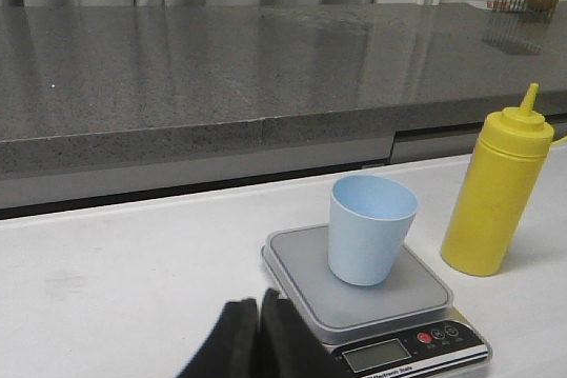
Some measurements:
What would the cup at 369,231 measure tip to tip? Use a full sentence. Physically, the cup at 369,231 is about 0.101 m in length.
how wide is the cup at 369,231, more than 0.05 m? yes
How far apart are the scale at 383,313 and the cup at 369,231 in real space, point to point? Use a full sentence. The scale at 383,313 and the cup at 369,231 are 0.077 m apart.
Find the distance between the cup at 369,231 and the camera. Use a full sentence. The camera is separated from the cup at 369,231 by 0.427 m.
